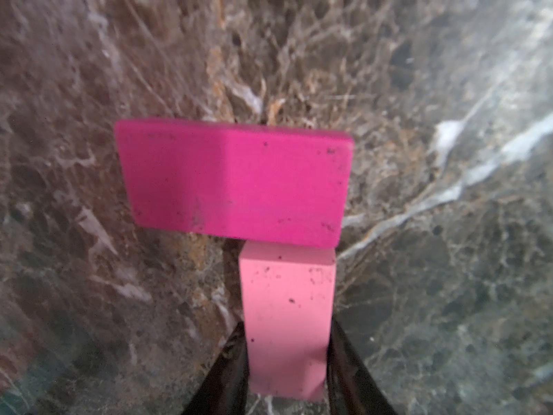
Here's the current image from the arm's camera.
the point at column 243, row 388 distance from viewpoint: 8.4 cm
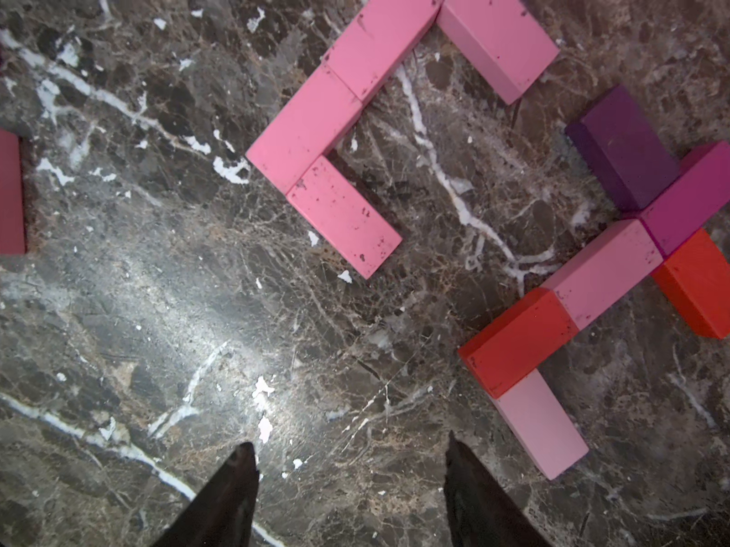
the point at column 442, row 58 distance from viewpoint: 17.8 cm
